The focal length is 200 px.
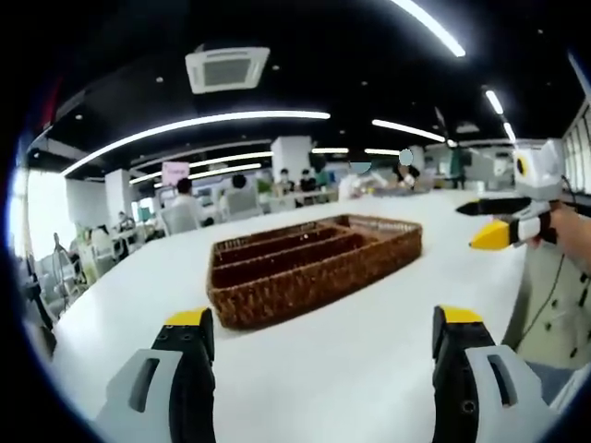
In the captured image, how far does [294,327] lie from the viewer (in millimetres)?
185

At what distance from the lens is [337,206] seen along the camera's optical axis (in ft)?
3.689

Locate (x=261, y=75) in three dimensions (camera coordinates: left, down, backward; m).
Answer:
(0.695, -2.022, -1.956)

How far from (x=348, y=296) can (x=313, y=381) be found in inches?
4.98

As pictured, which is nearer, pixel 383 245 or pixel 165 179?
pixel 383 245

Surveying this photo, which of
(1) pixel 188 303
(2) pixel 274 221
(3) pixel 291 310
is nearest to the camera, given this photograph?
(3) pixel 291 310

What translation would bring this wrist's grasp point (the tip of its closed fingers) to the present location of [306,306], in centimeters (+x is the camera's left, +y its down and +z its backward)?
(0.7, 4.3, -9.2)

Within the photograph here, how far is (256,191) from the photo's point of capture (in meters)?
2.380

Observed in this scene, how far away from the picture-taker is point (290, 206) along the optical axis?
9.332ft

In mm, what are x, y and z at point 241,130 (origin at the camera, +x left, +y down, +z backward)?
(1583, -2110, -3696)

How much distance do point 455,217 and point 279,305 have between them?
1.995 ft

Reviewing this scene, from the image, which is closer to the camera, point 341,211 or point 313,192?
point 341,211

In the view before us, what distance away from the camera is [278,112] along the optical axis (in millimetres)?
2897

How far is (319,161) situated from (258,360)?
3.900 metres

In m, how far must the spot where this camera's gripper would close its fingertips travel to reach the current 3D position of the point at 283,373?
0.071

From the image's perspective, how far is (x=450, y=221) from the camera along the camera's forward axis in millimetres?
480

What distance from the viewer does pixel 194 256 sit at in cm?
47.8

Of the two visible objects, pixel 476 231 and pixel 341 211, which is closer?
pixel 476 231

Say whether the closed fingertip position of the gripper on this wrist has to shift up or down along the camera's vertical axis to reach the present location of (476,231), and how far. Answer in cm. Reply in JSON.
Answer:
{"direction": "up", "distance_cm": 4.1}

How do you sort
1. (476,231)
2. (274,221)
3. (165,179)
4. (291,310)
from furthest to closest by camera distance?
(165,179) > (274,221) > (476,231) > (291,310)

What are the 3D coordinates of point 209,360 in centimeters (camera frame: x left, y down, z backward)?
(5.6, 7.1, -7.5)

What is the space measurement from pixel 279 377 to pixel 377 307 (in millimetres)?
128

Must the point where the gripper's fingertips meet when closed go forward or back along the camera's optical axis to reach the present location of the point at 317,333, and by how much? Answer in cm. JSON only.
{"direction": "forward", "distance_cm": 4.7}

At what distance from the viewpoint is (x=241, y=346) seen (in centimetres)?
15.7

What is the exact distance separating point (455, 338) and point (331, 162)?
451.8 cm

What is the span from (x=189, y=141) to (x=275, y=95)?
2346mm

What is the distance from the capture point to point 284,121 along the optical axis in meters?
3.702
